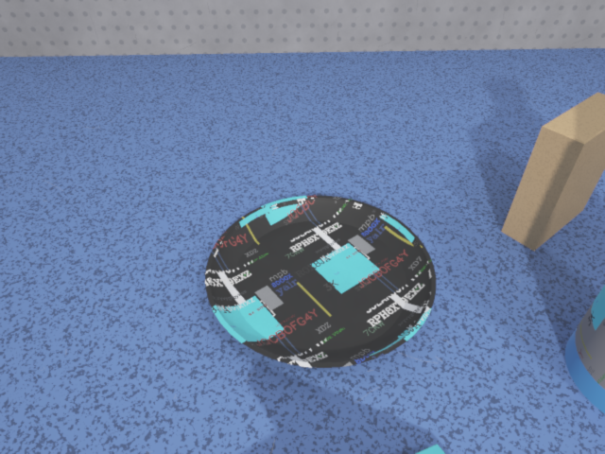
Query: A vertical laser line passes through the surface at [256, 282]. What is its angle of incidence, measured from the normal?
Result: 0°
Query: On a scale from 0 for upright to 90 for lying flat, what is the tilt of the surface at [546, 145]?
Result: 0°
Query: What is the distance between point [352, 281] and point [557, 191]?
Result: 14 cm
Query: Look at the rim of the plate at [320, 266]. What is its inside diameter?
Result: 14 cm
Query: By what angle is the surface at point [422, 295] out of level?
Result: 40°
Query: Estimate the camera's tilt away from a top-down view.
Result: 48°
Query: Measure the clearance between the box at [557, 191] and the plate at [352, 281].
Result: 7 cm
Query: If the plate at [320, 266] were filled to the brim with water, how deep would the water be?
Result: 1 cm
